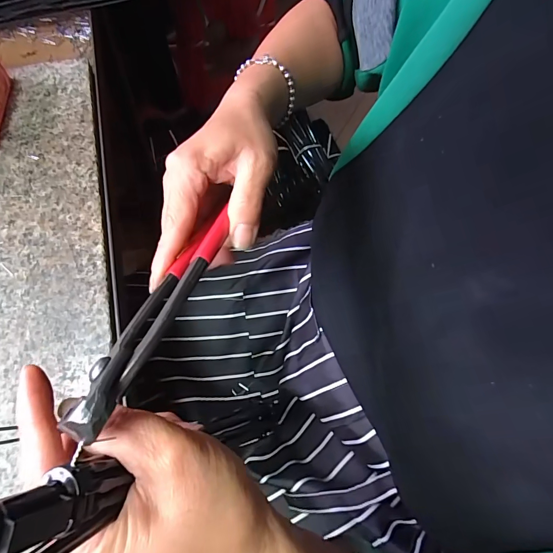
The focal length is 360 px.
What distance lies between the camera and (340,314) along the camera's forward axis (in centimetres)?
34.0

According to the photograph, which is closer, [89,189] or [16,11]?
[89,189]

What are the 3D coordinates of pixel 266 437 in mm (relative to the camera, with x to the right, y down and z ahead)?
(-16, 171, 419)

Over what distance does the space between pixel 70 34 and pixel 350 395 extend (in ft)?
1.73

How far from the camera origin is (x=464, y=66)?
0.22 metres

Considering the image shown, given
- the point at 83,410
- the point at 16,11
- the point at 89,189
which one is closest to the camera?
the point at 83,410

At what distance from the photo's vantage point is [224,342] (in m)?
0.43

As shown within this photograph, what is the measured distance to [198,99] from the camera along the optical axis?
137.9 centimetres

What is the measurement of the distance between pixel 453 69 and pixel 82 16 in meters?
0.45

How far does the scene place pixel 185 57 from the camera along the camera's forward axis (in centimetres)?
120.6

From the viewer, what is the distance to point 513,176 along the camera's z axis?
202 millimetres

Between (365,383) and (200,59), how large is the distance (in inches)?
53.38

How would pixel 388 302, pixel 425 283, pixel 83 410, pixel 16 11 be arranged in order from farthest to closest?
pixel 16 11, pixel 388 302, pixel 425 283, pixel 83 410

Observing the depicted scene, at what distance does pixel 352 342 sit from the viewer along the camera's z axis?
332mm

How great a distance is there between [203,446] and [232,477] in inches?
0.65

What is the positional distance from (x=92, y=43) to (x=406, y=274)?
0.44m

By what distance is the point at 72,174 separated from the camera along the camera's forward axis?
31.0 centimetres

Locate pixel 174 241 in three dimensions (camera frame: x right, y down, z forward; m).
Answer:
(-0.061, -0.021, 0.201)

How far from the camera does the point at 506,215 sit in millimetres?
206

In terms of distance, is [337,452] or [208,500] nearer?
[208,500]

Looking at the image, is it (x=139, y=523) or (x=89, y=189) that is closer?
(x=139, y=523)

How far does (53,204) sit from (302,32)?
27.1 centimetres

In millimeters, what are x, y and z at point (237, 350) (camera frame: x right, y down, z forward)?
(-50, 85, 440)
